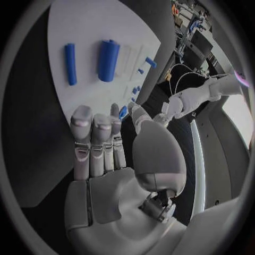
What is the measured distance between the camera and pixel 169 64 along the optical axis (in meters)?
1.012

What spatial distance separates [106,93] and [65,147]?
182mm

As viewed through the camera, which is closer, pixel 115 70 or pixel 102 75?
pixel 102 75

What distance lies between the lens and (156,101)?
1731mm

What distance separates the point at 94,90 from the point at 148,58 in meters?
0.209

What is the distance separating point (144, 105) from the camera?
1.405m

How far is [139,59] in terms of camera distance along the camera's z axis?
0.622ft

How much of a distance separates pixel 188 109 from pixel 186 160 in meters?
1.508

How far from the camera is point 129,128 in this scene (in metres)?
1.046

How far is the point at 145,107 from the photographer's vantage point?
137.8 cm

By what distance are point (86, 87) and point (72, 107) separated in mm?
46

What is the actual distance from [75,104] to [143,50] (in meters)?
0.228

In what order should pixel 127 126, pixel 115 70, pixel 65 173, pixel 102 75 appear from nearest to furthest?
pixel 102 75, pixel 115 70, pixel 65 173, pixel 127 126

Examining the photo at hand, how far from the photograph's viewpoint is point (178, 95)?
317mm

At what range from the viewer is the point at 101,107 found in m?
0.206

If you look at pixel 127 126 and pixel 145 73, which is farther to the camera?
pixel 127 126

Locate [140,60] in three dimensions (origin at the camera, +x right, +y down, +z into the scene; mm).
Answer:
(48, -178, 195)

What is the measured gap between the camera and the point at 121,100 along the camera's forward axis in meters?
0.288

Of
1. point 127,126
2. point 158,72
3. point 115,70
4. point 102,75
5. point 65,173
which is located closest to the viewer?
point 102,75

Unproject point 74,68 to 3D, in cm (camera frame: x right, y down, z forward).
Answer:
(-7.2, -6.6, 7.2)

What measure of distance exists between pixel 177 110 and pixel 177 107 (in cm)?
1.3

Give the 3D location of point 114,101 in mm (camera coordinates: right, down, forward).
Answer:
(-41, -74, 245)
